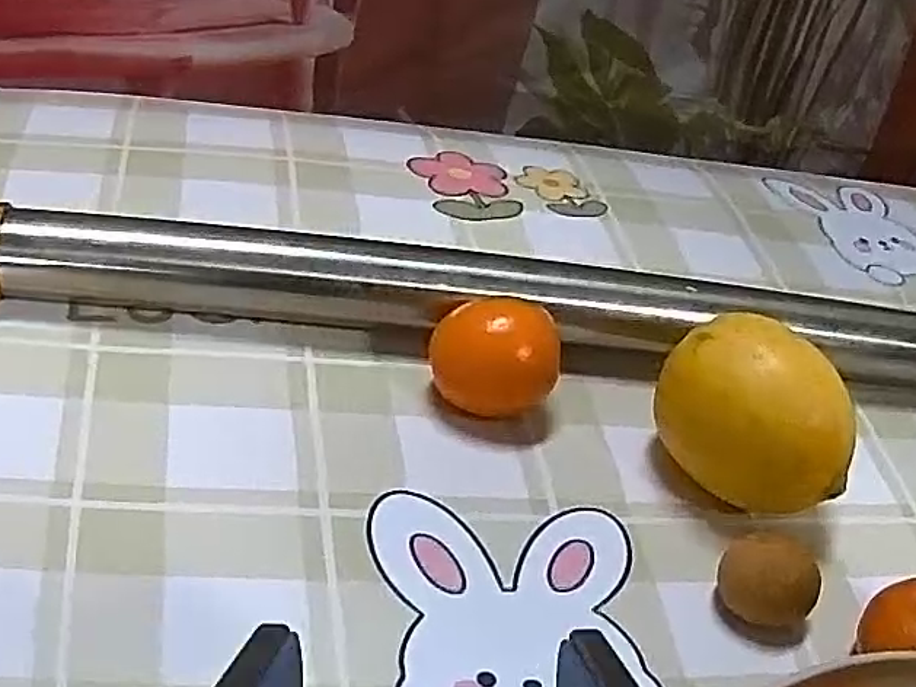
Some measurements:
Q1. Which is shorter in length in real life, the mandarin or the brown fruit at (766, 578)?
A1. the brown fruit

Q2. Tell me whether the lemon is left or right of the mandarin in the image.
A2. right

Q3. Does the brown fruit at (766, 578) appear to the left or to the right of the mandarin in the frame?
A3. right

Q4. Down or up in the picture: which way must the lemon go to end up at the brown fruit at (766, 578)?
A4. down

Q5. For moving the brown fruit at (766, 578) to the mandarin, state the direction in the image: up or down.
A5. up

